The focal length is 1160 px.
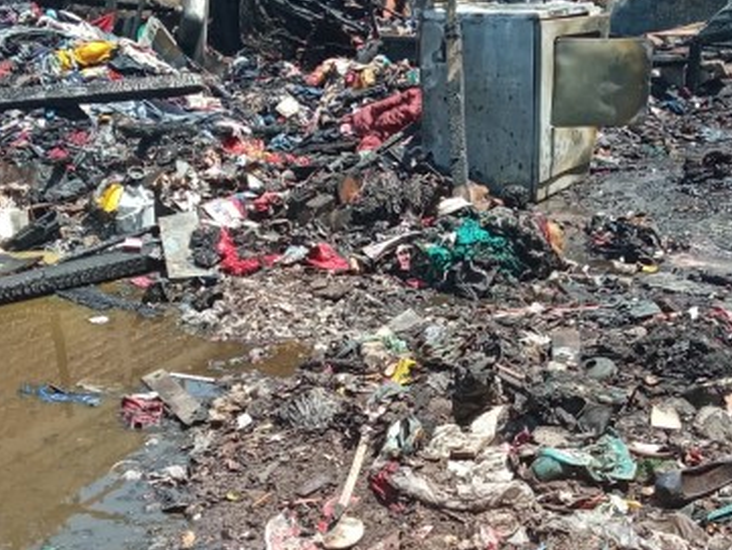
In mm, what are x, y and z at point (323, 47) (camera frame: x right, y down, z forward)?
(-442, -2396, 12401)

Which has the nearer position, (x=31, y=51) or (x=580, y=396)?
(x=580, y=396)

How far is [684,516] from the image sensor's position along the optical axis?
13.1 feet

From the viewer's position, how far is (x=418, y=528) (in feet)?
13.1

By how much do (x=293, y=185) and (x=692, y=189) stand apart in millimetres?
2905

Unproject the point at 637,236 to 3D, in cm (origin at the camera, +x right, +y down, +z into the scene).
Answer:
(165, -23, 698)

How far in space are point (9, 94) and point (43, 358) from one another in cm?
415

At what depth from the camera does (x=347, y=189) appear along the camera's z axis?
7.57 meters

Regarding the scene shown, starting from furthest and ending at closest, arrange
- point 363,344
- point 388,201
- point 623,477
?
point 388,201 → point 363,344 → point 623,477

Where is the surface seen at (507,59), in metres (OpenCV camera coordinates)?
(0.93, -1.39, 7.55)

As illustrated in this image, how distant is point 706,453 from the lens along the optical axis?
173 inches

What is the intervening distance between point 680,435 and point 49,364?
315 cm

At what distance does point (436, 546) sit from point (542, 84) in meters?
4.30

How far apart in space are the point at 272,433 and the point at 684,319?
2225mm

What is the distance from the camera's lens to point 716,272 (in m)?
6.63

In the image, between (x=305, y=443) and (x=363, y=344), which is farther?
(x=363, y=344)

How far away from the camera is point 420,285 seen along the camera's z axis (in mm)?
6646

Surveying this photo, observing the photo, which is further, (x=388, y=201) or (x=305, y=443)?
(x=388, y=201)

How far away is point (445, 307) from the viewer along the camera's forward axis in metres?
6.31

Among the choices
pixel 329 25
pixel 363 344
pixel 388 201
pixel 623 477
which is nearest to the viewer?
pixel 623 477

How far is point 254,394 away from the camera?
17.1ft

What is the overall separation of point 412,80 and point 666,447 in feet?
21.2

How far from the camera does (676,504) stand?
4.09 m
